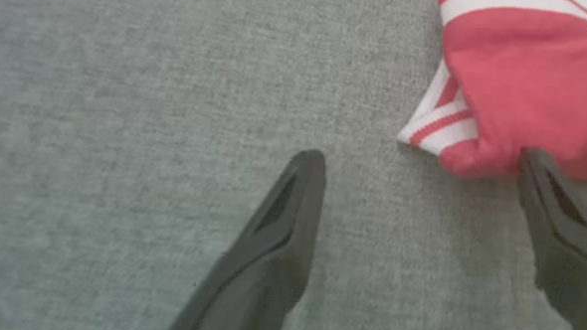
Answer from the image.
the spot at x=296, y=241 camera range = 3.4 inches
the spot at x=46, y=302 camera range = 4.1 inches
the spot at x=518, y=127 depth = 3.9 inches
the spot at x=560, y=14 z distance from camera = 4.5 inches
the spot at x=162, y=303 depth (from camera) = 4.1 inches
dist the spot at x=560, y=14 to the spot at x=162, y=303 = 4.5 inches
